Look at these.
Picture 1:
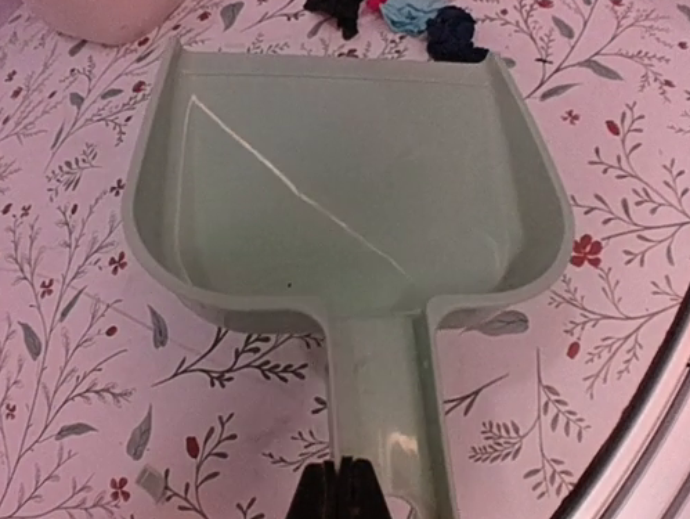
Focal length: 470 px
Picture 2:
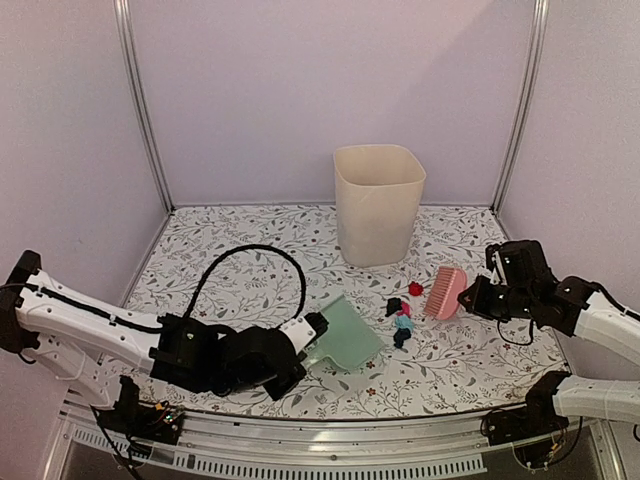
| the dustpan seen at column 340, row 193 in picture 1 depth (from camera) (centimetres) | 16.3 |
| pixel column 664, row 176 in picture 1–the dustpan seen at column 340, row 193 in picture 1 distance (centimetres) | 18.5 |
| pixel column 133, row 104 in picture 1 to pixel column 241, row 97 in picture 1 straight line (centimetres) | 18.3 |
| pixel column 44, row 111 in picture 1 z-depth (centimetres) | 33.4 |
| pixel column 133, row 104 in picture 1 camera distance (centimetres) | 30.8 |
